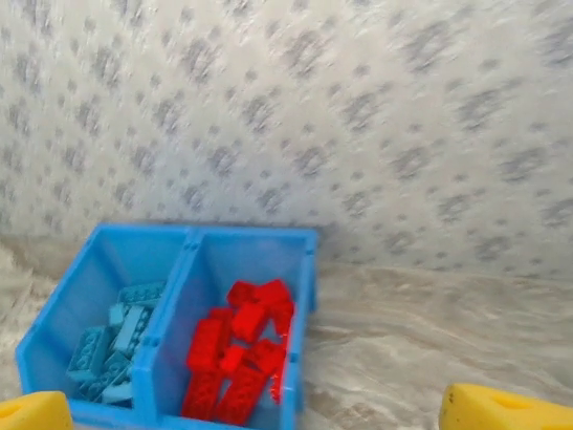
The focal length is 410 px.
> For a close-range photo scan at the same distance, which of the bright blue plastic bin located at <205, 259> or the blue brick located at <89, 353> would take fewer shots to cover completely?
The blue brick
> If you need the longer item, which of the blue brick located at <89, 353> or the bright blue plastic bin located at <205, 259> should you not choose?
The blue brick
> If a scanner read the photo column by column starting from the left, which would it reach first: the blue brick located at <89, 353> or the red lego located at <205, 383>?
The blue brick
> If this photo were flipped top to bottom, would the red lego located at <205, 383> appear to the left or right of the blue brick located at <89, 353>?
Right
